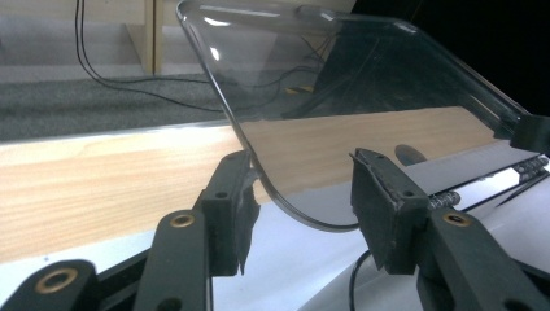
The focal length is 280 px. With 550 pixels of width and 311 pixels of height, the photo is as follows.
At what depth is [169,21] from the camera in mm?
1159

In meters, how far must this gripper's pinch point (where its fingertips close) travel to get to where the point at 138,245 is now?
0.108

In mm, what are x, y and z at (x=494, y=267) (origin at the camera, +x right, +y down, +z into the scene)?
(41, 21, 52)

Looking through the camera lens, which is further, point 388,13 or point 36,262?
point 388,13

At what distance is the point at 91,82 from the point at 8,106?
0.929 ft

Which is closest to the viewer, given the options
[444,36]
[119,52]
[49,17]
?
[49,17]

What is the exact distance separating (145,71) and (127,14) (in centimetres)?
28.1

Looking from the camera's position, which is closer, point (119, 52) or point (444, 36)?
point (444, 36)

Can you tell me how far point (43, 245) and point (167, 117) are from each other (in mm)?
1074

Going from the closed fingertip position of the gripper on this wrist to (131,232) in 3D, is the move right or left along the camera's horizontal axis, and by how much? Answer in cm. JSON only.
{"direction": "left", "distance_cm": 10.1}

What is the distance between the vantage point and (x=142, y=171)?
8.41 inches

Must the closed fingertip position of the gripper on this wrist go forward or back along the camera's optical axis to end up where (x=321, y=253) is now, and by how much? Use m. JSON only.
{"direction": "forward", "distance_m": 0.079}

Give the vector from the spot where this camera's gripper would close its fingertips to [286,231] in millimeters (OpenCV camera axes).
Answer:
(-2, 45, 81)

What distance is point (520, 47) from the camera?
93.9 centimetres

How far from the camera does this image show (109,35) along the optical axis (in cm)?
137.4

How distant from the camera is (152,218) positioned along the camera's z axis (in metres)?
0.189

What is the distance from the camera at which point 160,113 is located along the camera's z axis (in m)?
1.165

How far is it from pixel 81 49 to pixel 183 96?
1.635 feet

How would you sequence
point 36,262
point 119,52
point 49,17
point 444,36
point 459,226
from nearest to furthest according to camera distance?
point 459,226 → point 36,262 → point 49,17 → point 444,36 → point 119,52

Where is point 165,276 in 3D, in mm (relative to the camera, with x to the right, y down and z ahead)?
(-20, 22, 51)

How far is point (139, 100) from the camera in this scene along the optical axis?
3.857 feet

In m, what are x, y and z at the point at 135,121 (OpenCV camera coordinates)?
(-0.549, -0.137, 1.100)

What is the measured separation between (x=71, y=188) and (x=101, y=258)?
0.070 m

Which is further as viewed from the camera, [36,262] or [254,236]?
[254,236]

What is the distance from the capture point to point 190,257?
0.183ft

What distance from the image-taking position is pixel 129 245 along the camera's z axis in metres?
0.158

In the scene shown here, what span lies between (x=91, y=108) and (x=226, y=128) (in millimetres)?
1050
